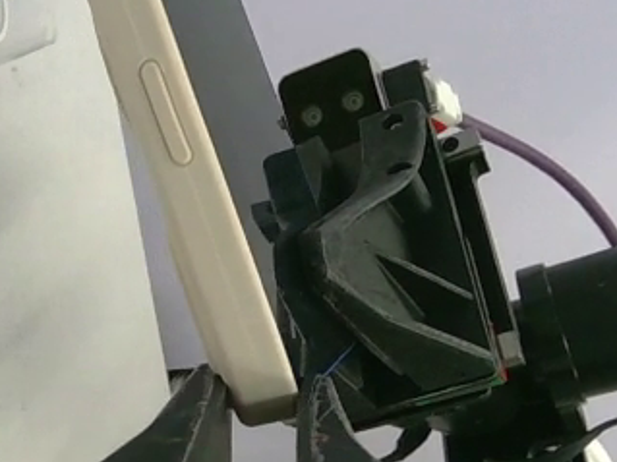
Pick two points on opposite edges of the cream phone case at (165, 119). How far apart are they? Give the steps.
True size: about 1.1 cm
Edges: (135, 131), (199, 108)
Apparent size = sqrt((199 - 135)^2 + (131 - 108)^2) = 68 px
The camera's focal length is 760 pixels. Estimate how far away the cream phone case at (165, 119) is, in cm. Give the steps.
Distance = focal length * true size / apparent size = 760 * 1.1 / 68 = 12.3 cm
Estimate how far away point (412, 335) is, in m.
0.198
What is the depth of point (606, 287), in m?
0.291
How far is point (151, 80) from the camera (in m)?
0.127
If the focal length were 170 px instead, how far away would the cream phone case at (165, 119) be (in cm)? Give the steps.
Distance = focal length * true size / apparent size = 170 * 1.1 / 68 = 2.8 cm
